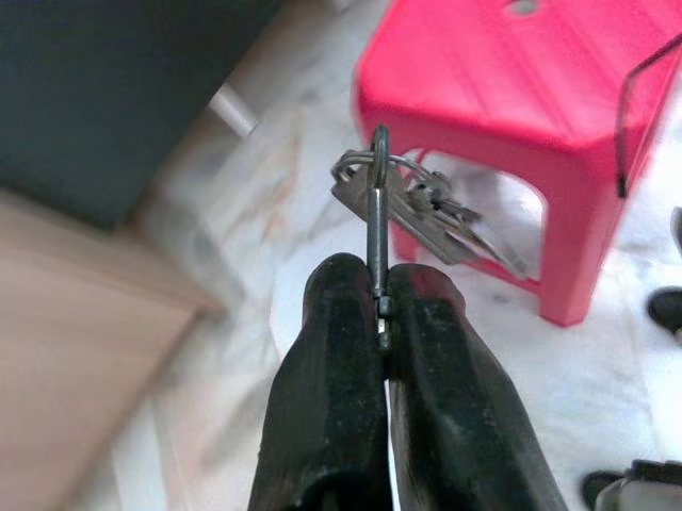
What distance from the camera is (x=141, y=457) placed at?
87.3cm

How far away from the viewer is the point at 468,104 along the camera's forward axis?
0.361 metres

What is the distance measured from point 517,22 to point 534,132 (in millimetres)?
114

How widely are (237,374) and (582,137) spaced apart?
0.744 meters

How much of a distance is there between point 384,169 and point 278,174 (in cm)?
90.2

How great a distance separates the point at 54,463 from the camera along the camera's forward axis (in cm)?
76.4

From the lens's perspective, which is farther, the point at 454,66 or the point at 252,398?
the point at 252,398

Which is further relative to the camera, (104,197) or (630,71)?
(104,197)

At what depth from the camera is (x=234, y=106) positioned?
0.966 meters

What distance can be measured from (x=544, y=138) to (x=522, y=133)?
0.017 m

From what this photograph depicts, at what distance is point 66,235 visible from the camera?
70.3cm

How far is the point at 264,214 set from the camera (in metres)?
0.958

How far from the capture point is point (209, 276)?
37.75 inches

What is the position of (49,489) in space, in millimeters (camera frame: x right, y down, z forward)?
(-538, 428, 783)

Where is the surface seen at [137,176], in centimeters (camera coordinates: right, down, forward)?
(-39.0, -15.1, 81.0)

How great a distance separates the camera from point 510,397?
0.063 meters

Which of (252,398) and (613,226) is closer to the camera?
(613,226)

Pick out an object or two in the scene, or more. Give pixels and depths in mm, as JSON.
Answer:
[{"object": "keys", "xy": [426, 213], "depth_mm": 119}]
